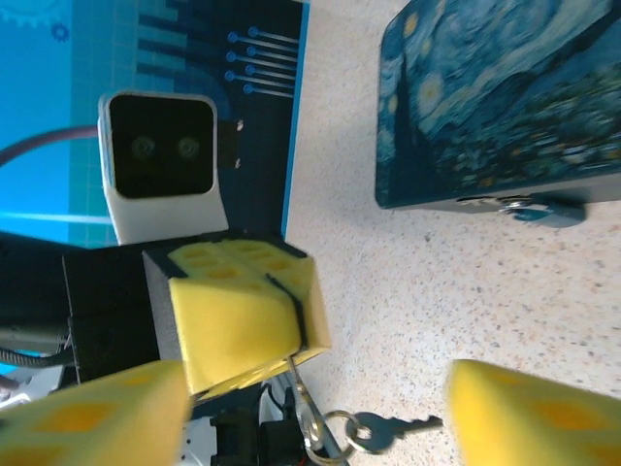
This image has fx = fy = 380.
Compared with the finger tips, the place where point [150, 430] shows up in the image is lower.
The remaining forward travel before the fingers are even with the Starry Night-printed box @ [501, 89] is 4.2 in.
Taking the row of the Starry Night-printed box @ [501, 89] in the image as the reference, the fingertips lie below it.
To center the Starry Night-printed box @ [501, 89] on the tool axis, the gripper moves 3.1 in to the right and 2.3 in up.
